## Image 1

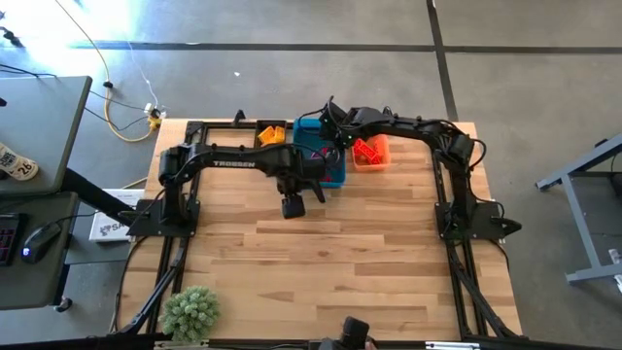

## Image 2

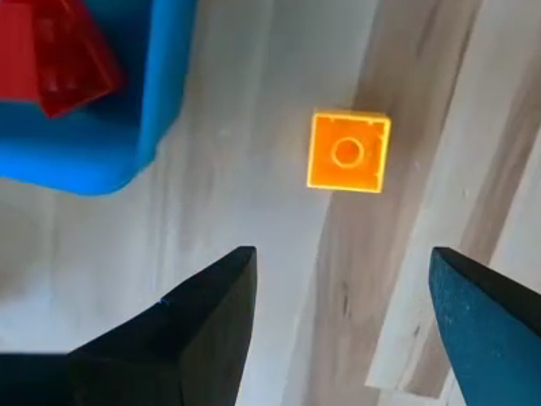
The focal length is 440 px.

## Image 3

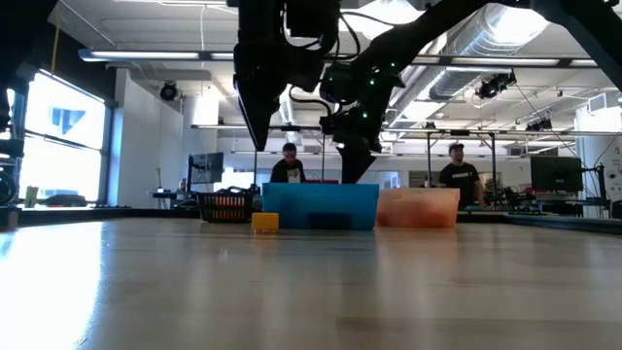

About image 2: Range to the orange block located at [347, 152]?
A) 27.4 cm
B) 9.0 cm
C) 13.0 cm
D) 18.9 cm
D) 18.9 cm

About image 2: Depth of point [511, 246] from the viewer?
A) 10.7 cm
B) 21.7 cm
B) 21.7 cm

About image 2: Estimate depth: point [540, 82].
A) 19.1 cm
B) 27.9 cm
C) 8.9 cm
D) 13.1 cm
A) 19.1 cm

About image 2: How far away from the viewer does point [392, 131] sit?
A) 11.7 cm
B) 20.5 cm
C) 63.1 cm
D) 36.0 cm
B) 20.5 cm

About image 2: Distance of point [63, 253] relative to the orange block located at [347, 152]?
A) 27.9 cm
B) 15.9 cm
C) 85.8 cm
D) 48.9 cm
B) 15.9 cm

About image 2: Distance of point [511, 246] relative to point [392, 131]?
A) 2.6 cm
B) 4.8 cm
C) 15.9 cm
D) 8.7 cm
D) 8.7 cm

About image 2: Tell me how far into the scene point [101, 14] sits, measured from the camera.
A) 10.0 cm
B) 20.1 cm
B) 20.1 cm

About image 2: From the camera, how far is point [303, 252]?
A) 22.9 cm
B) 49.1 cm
A) 22.9 cm

